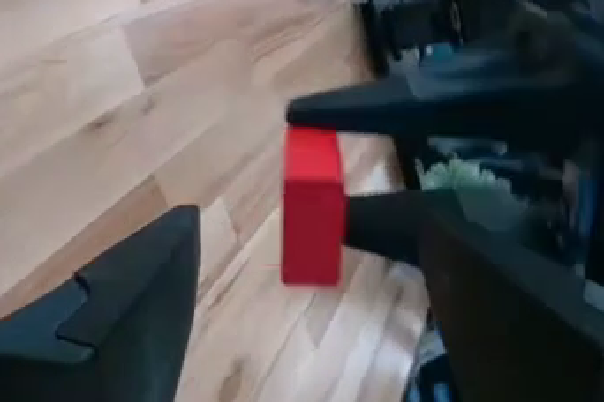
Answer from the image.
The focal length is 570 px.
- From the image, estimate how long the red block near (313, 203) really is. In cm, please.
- 4.8 cm
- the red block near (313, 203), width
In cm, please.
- 1.6 cm
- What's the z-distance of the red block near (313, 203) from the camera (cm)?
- 15.2 cm
